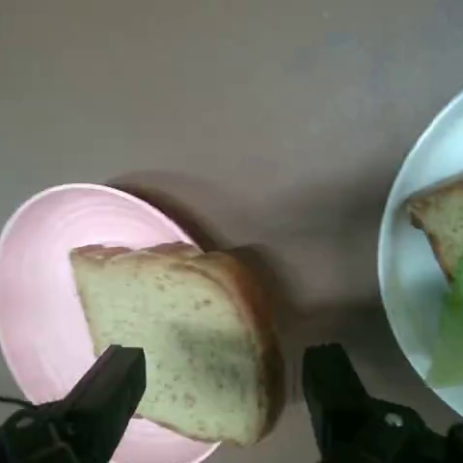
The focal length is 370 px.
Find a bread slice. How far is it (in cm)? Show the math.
Pixel: (180, 303)
Edge pixels: (162, 246), (205, 440)
Apparent size = √((205 − 162)² + (440 − 246)²) = 199 px
Physical size ≈ 10.8 cm
Depth = focal length × physical size ÷ apparent size = 370 × 10.8 ÷ 199 = 20.1 cm
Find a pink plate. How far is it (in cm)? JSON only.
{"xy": [40, 325], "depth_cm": 28.3}
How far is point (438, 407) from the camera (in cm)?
19.9
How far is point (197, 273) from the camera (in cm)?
17.9
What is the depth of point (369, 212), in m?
0.191
